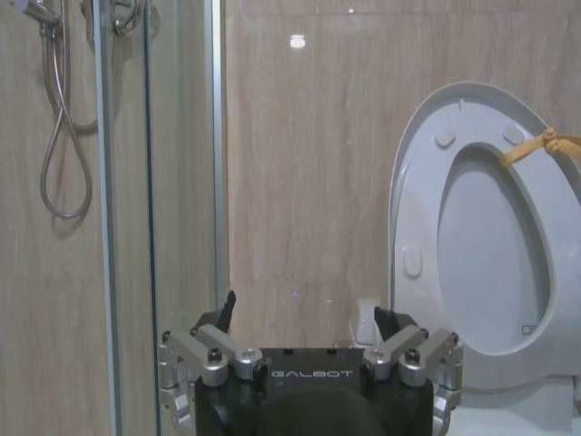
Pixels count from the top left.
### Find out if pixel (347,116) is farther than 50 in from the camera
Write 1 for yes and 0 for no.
0

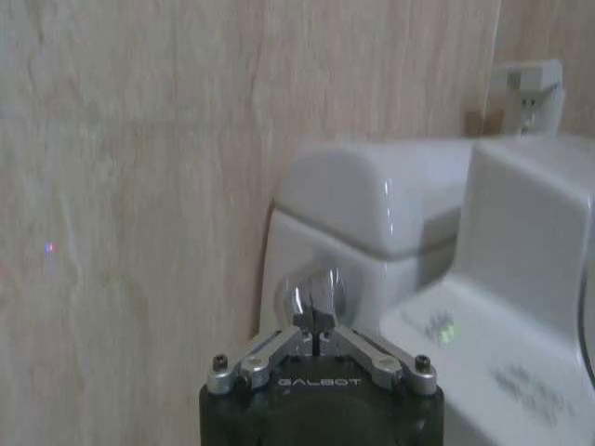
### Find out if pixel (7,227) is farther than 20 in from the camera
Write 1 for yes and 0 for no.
0

